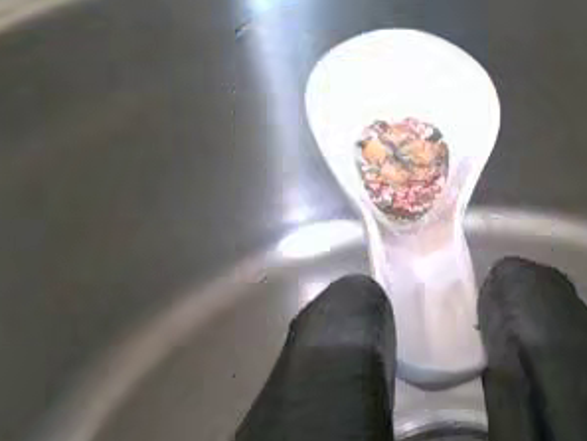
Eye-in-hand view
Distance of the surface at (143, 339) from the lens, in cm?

37.4 cm.

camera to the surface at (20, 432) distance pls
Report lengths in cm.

33.5 cm.

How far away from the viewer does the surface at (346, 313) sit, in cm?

8.4 cm.

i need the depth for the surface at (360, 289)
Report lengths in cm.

9.3 cm.

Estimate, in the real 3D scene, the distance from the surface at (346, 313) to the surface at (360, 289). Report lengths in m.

0.009 m.

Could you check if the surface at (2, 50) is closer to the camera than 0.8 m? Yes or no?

Yes.

